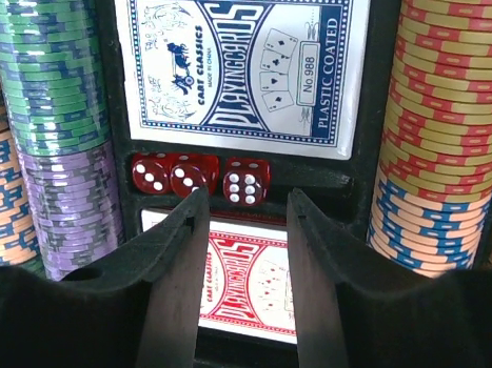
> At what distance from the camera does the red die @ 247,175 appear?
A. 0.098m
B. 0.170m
B
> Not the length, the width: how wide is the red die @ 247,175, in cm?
1.9cm
